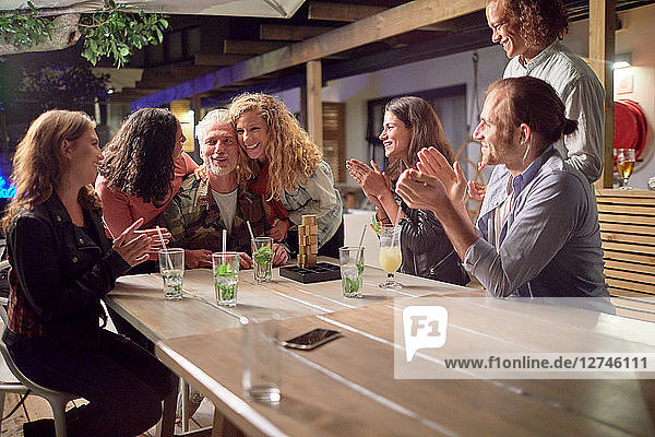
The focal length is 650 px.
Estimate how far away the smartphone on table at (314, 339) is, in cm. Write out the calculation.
Edge pixels: (288, 348), (336, 330)
Physical size ≈ 11.4 cm
Apparent size = √((336 − 288)² + (348 − 330)²) = 51 px
Distance from the camera = focal length × physical size ÷ apparent size = 650 × 11.4 ÷ 51 = 145.3 cm
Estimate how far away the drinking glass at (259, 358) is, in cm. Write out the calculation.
Edge pixels: (261, 322), (262, 404)
Physical size ≈ 14.4 cm
Apparent size = √((262 − 261)² + (404 − 322)²) = 82 px
Distance from the camera = focal length × physical size ÷ apparent size = 650 × 14.4 ÷ 82 = 114.1 cm
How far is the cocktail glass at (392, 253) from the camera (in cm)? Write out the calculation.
Edge pixels: (389, 226), (391, 289)
Physical size ≈ 20.8 cm
Apparent size = √((391 − 389)² + (289 − 226)²) = 63 px
Distance from the camera = focal length × physical size ÷ apparent size = 650 × 20.8 ÷ 63 = 214.6 cm
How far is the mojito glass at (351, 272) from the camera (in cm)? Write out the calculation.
Edge pixels: (351, 246), (352, 298)
Physical size ≈ 15.8 cm
Apparent size = √((352 − 351)² + (298 − 246)²) = 52 px
Distance from the camera = focal length × physical size ÷ apparent size = 650 × 15.8 ÷ 52 = 197.5 cm
